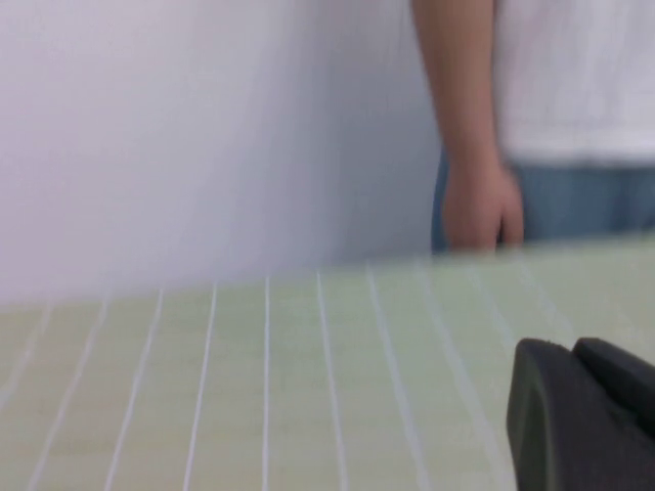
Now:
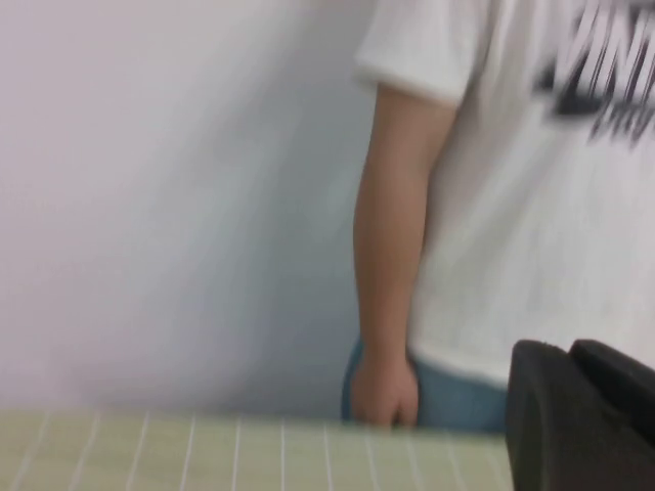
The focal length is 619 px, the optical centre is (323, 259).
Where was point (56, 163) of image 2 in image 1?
[66, 46]
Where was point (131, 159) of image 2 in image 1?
[142, 24]
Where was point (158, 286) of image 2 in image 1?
[203, 173]
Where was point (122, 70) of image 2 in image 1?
out of view
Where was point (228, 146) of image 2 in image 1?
out of view
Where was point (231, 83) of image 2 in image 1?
out of view
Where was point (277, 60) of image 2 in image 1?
out of view
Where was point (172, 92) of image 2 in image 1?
out of view
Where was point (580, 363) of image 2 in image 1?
on the gripper
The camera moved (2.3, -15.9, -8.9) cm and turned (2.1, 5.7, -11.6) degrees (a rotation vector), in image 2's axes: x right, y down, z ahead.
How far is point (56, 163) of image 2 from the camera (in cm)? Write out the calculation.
Match in image 1: (66, 46)
Lens distortion: small
Without the rotation = (66, 46) rotated by (-2.1, -5.7, 11.6) degrees = (43, 7)
Parallax in y = 7 - 163 = -156 px
Pixels from centre = 7 - 259 = -252 px
Depth = (focal length × move down - pixels from centre × move ahead) / parallax = (619 × (-15.9) - (-252) × (-8.9)) / (-156) = (-9842.1 - 2242.8) / (-156) = -12084.9 / (-156) = 77.5 cm
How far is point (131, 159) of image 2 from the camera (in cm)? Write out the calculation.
Match in image 1: (142, 24)
Lens distortion: small
Without the rotation = (142, 24) rotated by (-2.1, -5.7, 11.6) degrees = (127, 5)
Parallax in y = 5 - 159 = -154 px
Pixels from centre = 5 - 259 = -254 px
Depth = (focal length × move down - pixels from centre × move ahead) / parallax = (619 × (-15.9) - (-254) × (-8.9)) / (-154) = (-9842.1 - 2260.6) / (-154) = -12102.7 / (-154) = 78.6 cm
